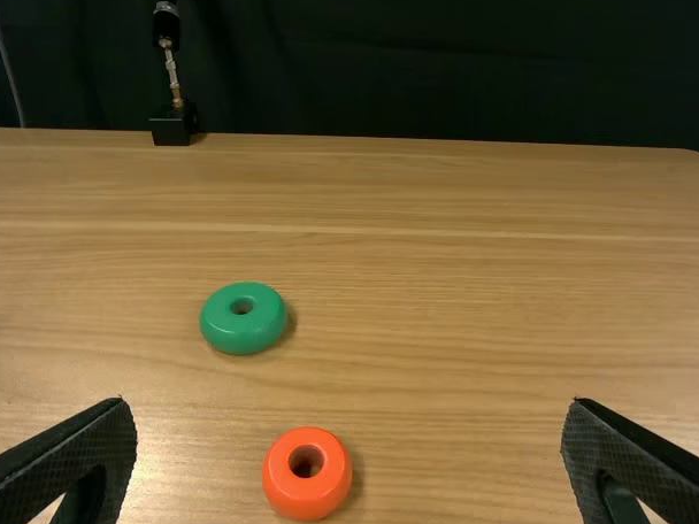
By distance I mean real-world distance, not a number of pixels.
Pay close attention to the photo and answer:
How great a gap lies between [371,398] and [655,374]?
0.616 feet

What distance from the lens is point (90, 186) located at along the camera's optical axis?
475mm

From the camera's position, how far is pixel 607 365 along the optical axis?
29.4cm

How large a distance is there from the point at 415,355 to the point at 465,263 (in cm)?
11.6

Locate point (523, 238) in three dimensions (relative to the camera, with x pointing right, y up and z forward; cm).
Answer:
(16.1, 2.2, 41.3)

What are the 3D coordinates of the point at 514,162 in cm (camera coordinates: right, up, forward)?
(20.2, 12.2, 54.7)

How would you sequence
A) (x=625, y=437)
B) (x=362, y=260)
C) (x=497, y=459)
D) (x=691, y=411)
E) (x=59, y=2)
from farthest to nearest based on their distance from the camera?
(x=59, y=2)
(x=362, y=260)
(x=691, y=411)
(x=497, y=459)
(x=625, y=437)

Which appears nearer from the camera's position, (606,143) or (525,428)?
(525,428)

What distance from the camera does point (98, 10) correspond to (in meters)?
0.632

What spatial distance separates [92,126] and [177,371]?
594 millimetres

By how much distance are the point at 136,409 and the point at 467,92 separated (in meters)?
0.604

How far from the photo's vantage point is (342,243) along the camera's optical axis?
399 millimetres

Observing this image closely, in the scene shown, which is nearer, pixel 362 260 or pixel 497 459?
pixel 497 459

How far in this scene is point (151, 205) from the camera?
1.464 feet

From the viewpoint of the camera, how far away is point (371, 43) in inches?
25.03

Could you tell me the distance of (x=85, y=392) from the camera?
10.51 inches

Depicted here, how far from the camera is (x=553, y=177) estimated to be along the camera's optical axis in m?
0.516

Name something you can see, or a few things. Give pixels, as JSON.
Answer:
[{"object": "orange ring", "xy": [307, 474]}]
